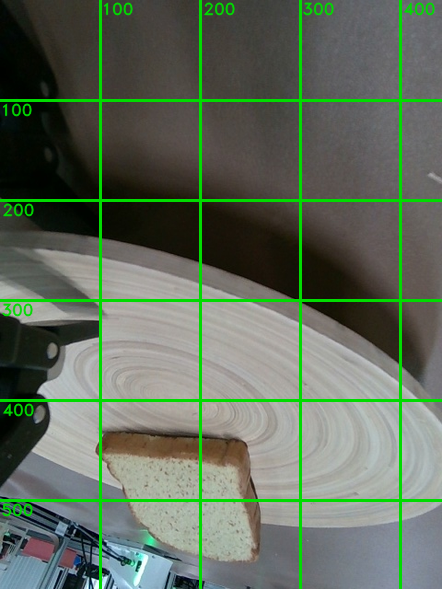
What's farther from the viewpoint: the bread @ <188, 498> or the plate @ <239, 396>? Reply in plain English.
The bread is further.
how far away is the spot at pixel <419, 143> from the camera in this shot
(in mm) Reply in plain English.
About 94 millimeters.
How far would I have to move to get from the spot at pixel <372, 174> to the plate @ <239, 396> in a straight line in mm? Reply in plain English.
approx 136 millimeters
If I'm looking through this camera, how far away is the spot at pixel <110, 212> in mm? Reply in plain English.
It's roughly 141 millimeters from the lens.
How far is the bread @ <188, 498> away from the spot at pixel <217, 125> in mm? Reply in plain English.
The distance is about 263 millimeters.
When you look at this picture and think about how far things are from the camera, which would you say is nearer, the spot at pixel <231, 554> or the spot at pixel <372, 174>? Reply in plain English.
The spot at pixel <372, 174> is closer.
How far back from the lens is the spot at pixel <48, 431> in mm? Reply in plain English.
Around 288 millimeters.
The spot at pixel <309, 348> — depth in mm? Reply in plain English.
Somewhere near 118 millimeters.
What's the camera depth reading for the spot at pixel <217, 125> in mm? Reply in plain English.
It's about 104 millimeters away.
